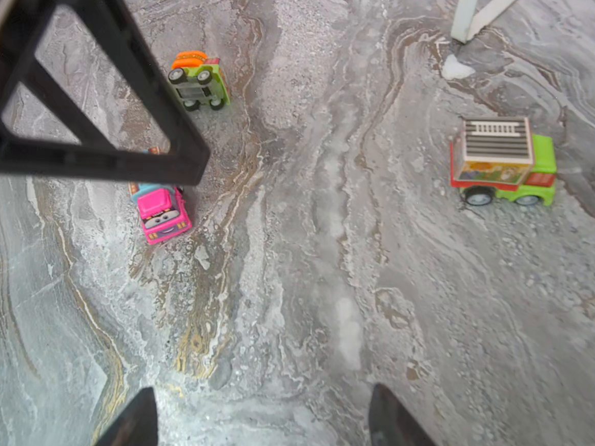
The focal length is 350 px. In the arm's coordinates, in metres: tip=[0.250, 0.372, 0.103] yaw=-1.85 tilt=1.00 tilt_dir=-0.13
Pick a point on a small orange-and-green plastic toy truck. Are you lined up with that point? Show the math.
Small orange-and-green plastic toy truck: at (501, 159)
Spot straight below the gripper: (301, 415)
Error right in the picture ≈ 0.106 m
Error up in the picture ≈ 0.099 m
Picture right, in the arm's axes = (cos(yaw), sin(yaw)) = (cos(-1.85), sin(-1.85)) = (-0.276, -0.961)
Picture up, in the arm's axes = (-sin(yaw), cos(yaw)) = (0.961, -0.276)
Move = error right · picture right + error up · picture up = 0.106 · (-0.276, -0.961) + 0.099 · (0.961, -0.276) = (0.066, -0.129) m
New position = tip + move = (0.250, 0.372) + (0.066, -0.129) = (0.316, 0.243) m
Length of the move = √(0.066² + (-0.129)²) = 0.145 m
Lined up (within 0.02 m)? 0.145 ≥ 0.02, so no
